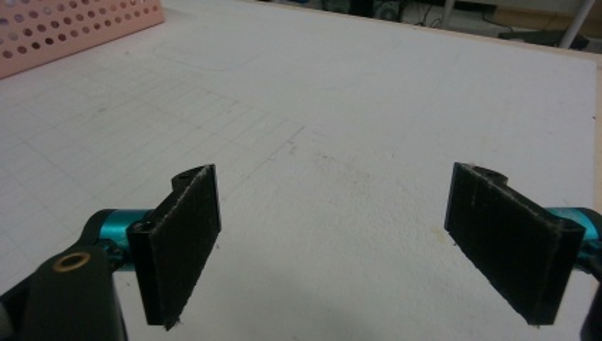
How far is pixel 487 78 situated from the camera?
306mm

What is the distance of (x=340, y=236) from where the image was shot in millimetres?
178

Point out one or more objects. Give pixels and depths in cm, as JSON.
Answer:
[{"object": "basket", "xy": [63, 31], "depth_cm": 38.4}]

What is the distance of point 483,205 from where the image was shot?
0.082 meters

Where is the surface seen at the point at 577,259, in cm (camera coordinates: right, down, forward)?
(5.8, 1.9, 6.5)

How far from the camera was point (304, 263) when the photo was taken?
0.548 feet

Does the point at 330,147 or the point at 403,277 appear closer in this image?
the point at 403,277

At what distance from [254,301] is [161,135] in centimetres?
17.1

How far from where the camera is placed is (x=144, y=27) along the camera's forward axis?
18.21 inches

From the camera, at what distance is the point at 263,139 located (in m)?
0.248

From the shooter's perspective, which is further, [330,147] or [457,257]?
[330,147]

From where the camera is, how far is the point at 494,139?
0.774ft

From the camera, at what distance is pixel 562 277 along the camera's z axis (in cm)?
6.4

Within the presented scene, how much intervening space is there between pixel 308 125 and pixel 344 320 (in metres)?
0.158

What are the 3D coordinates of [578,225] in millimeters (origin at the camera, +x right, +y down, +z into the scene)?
(57, 11, 63)

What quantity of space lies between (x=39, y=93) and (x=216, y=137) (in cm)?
23.0

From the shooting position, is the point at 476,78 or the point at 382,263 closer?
the point at 382,263

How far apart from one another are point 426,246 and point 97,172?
23.3 centimetres
